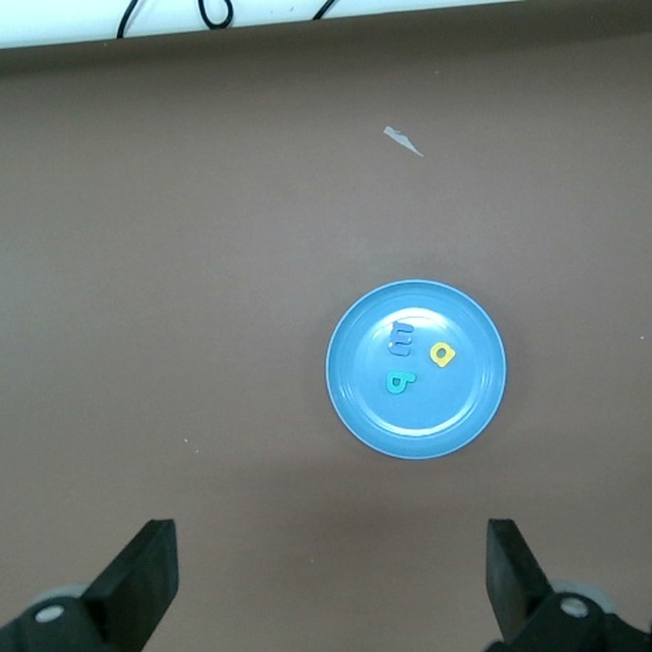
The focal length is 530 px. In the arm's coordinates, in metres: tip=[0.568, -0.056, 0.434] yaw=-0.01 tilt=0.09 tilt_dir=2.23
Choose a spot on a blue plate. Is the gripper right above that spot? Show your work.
Blue plate: at (370, 408)
Spot straight below the gripper: (379, 378)
Error right in the picture ≈ -0.012 m
Error up in the picture ≈ -0.033 m
Picture right, in the arm's axes = (cos(yaw), sin(yaw)) = (cos(-0.01), sin(-0.01)) = (1.000, -0.010)
Picture up, in the arm's axes = (-sin(yaw), cos(yaw)) = (0.010, 1.000)
Move = error right × picture right + error up × picture up = -0.012 × (1.000, -0.010) + (-0.033) × (0.010, 1.000) = (-0.012, -0.033) m
Goal = tip + move = (0.568, -0.056) + (-0.012, -0.033) = (0.556, -0.089) m
Length of the move = √((-0.012)² + (-0.033)²) = 0.035 m
Lined up (within 0.02 m)? 0.035 ≥ 0.02, so no
